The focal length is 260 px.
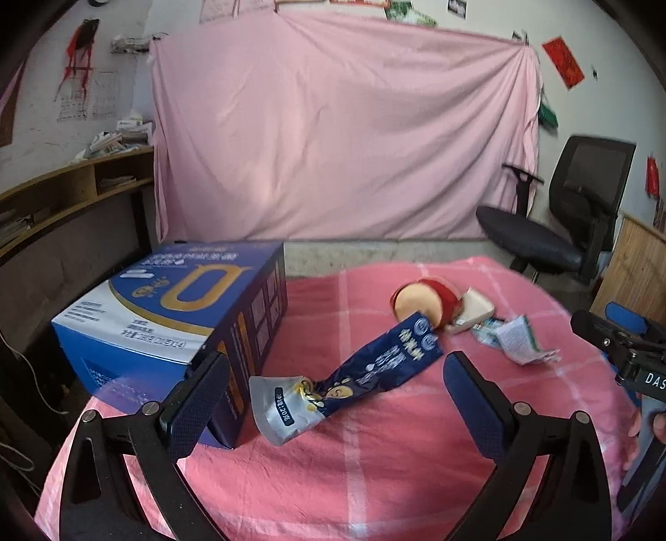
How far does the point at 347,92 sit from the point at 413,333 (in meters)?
1.063

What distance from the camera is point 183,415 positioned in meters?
0.061

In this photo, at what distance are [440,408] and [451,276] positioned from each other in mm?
197

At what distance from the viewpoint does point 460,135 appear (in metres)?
0.902

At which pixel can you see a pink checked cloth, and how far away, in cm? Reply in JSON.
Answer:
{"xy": [374, 457], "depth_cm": 11.7}

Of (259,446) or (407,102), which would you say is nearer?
(259,446)

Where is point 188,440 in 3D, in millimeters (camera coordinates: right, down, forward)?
(-46, 51, 59)

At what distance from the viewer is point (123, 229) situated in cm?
101.0

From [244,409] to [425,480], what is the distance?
11.4 centimetres

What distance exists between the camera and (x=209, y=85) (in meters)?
0.778

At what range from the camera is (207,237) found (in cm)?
111.2

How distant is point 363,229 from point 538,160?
103.9 cm

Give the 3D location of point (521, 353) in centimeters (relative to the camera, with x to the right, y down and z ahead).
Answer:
(17.1, 6.6, 18.1)

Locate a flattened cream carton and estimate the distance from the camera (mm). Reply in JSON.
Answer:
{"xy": [475, 313], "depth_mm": 237}

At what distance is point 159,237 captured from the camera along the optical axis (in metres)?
0.923

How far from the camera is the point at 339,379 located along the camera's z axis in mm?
152

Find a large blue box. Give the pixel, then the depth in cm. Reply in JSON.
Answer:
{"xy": [166, 316], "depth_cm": 11.2}

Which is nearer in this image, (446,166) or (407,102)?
(407,102)

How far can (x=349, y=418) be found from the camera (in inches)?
5.58

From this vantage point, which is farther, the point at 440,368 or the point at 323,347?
the point at 323,347
